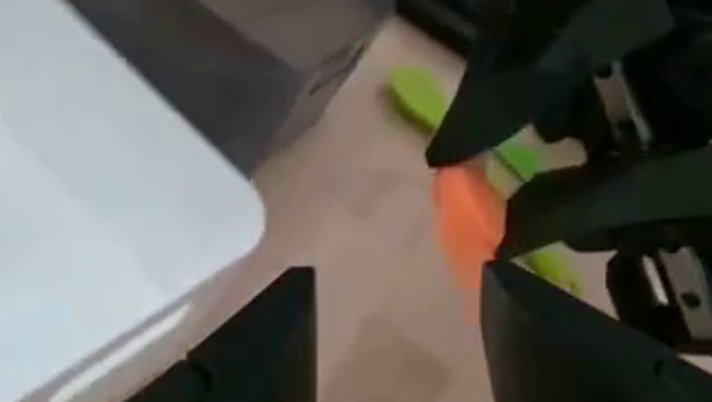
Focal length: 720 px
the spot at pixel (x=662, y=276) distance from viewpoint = 10 inches.
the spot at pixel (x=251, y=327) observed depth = 3 inches.
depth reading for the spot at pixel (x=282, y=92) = 14 inches.
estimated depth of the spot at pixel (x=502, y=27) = 8 inches.
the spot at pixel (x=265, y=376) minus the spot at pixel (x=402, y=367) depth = -11 inches.
